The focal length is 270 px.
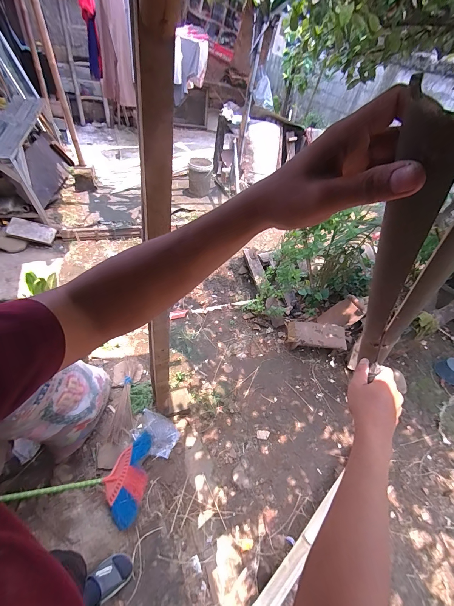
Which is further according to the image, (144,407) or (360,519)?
(144,407)

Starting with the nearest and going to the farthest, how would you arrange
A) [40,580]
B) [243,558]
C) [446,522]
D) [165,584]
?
[40,580]
[165,584]
[243,558]
[446,522]

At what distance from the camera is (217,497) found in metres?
1.343

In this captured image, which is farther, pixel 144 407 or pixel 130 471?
pixel 144 407

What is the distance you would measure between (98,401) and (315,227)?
157.2cm

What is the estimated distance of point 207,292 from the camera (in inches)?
101.44

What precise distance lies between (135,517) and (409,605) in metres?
1.268

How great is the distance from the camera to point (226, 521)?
128.5 centimetres

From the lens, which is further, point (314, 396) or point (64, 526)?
point (314, 396)

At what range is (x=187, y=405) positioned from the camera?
155.9cm

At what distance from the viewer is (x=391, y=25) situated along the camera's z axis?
1188 mm

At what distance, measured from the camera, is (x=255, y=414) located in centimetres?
169.0

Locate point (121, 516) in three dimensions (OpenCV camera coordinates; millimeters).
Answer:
(-470, 944, 1179)

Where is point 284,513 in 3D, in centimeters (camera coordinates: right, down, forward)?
(29.3, 107.1, 135.1)

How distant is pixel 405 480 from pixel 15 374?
6.540 ft

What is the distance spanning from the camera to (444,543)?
4.351 ft

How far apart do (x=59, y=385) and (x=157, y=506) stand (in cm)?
74.0

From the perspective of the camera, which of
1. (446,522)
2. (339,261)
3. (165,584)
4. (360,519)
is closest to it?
(360,519)

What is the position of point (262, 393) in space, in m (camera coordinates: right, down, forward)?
(0.243, 0.615, 1.807)

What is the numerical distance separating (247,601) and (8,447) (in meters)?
1.266

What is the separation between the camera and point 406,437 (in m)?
1.665

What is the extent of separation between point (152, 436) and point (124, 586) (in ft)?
1.815

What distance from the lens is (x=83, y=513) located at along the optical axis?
3.852 feet
